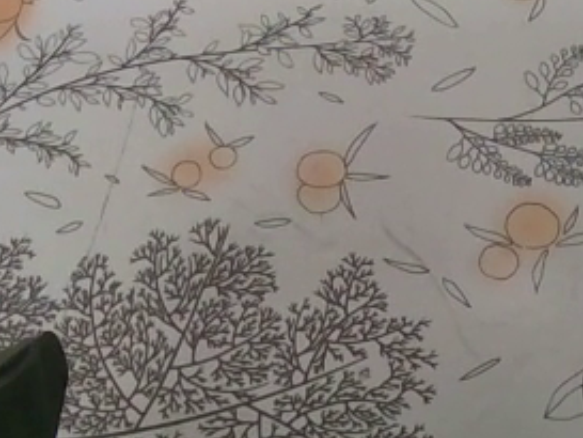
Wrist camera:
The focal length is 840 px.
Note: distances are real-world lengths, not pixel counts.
Between the spot at <56, 80> and the spot at <302, 110>, what's the distance? No need to be exact. roughly 6 centimeters
I want to know how far the spot at <186, 396> is from the camera. No need to be exact. roughly 18 centimeters
Distance from the spot at <321, 131> to the spot at <144, 219>? No need to be exact. roughly 4 centimeters
Report the depth value at the spot at <144, 219>. No need to be exact. roughly 19 centimeters
The spot at <56, 80> — depth? No need to be exact. roughly 20 centimeters
The spot at <244, 381> is how far from the spot at <357, 201>? No need to be exact. roughly 5 centimeters
Give me the range from the camera to the spot at <357, 201>. No need to be exact. roughly 18 centimeters
